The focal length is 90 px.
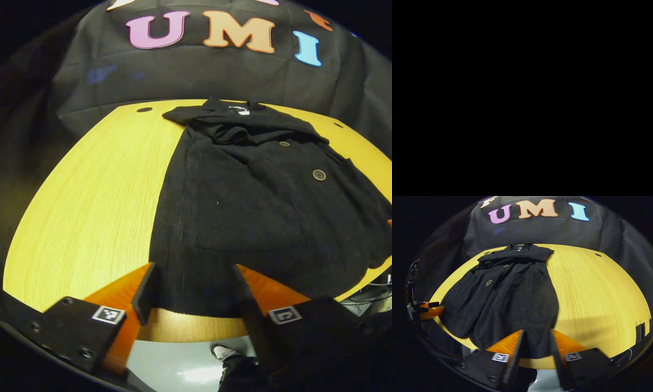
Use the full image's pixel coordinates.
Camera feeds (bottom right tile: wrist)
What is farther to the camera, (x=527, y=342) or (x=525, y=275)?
(x=525, y=275)

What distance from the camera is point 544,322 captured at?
159 millimetres

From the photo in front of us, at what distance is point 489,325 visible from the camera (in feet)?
0.55

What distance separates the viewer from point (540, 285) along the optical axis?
9.20 inches

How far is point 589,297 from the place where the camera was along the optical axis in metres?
0.18

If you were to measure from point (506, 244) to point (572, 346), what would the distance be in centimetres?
106.9

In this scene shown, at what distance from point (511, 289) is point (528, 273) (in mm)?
90

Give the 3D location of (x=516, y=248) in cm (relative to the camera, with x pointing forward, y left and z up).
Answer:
(53.1, 4.9, 34.7)

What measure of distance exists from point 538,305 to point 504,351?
133 mm

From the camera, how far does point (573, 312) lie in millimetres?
166

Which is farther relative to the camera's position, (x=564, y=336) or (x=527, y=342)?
(x=527, y=342)

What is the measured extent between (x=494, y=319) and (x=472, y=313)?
74mm

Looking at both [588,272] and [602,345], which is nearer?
[602,345]

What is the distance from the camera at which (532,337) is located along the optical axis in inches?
5.50

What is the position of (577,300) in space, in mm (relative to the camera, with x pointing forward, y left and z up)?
(187, -131, -15)

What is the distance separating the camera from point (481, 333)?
0.16 metres

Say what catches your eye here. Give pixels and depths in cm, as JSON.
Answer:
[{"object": "coat", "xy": [514, 299], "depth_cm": 21.3}]

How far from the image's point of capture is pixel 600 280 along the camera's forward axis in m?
0.23
